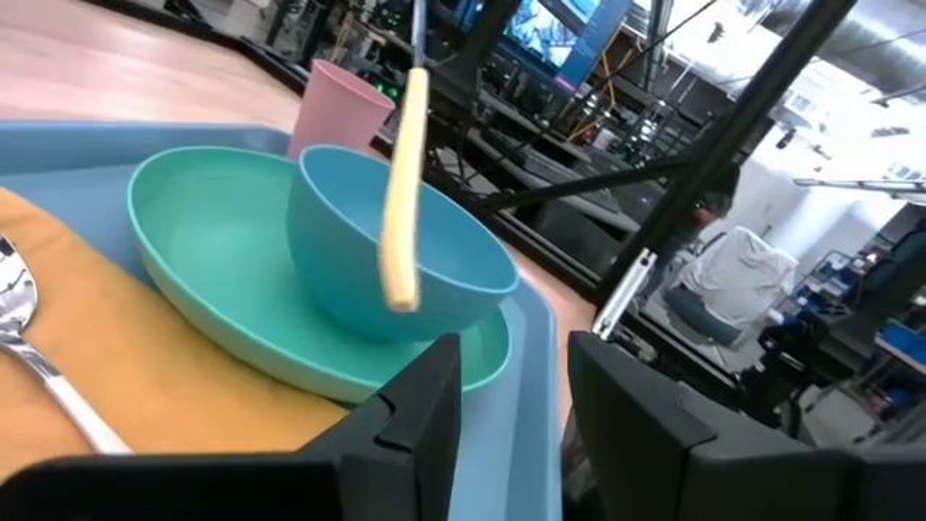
If the photo were rotated 180 degrees, which side would the spoon at (18, 282) end up on, left or right?
=> Right
If the picture were flipped upside down, would the pink cup at (345, 109) be below the spoon at (18, 282)?
=> Yes
After swapping the spoon at (18, 282) with the pink cup at (345, 109), is the spoon at (18, 282) on the right or left side of the pink cup at (345, 109), as seen by the camera?
=> Right
If the gripper always grabs whichever remaining object is closest to the camera, would it grab the spoon at (18, 282) earlier than the pink cup at (345, 109)?
=> Yes
